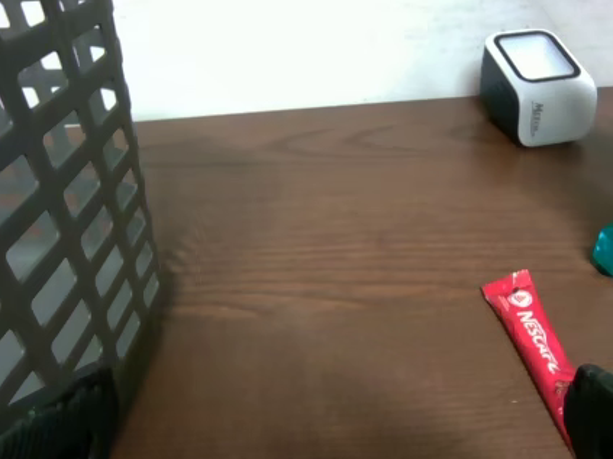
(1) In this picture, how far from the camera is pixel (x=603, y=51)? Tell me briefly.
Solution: Estimated at 55.8 cm.
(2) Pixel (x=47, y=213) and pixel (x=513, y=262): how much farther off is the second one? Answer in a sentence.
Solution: It's 15.8 cm farther away.
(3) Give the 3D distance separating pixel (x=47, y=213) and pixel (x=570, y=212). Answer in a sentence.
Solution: It comes to 38.4 cm.
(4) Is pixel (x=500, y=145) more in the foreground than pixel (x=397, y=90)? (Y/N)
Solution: Y
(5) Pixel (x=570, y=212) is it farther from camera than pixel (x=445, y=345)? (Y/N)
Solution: Y
